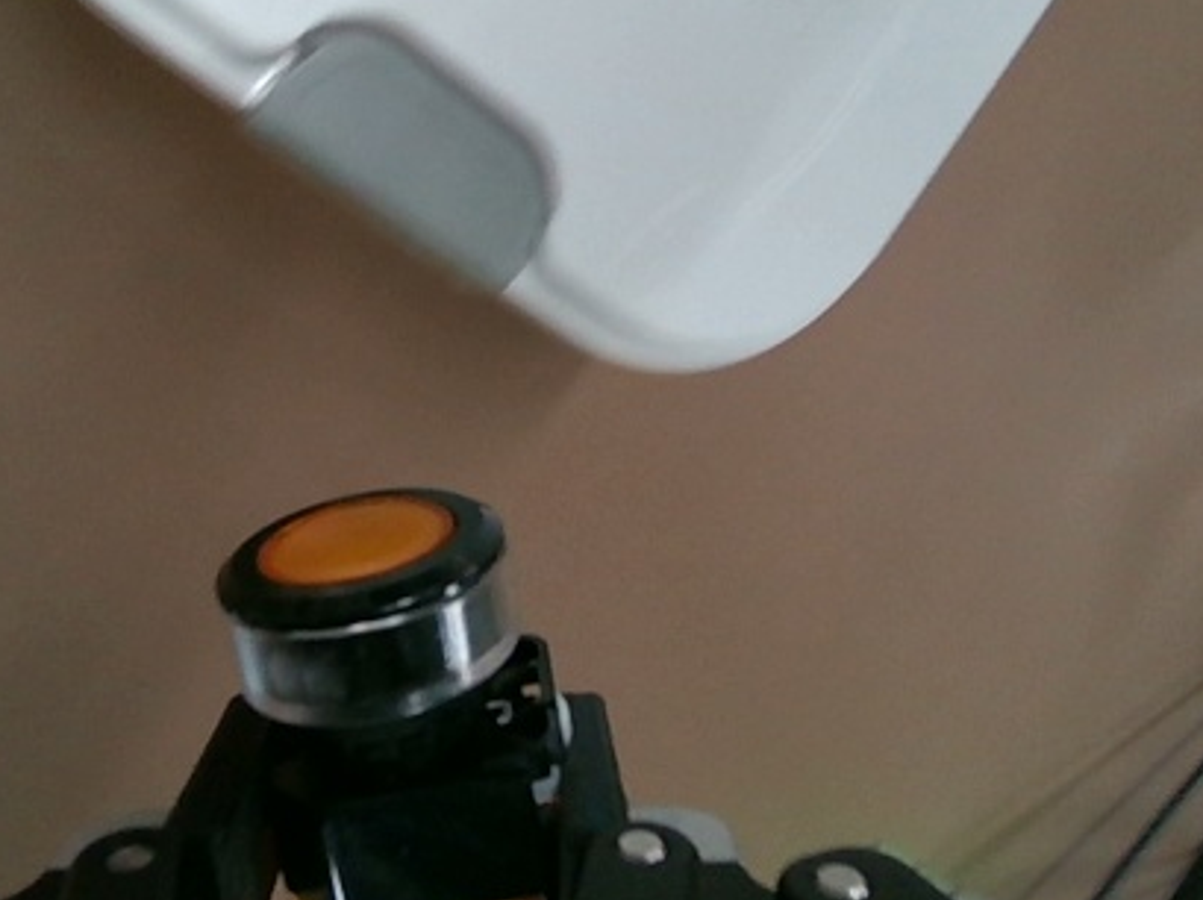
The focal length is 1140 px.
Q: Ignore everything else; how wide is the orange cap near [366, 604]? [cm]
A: 3.2 centimetres.
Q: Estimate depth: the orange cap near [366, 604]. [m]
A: 0.129 metres.
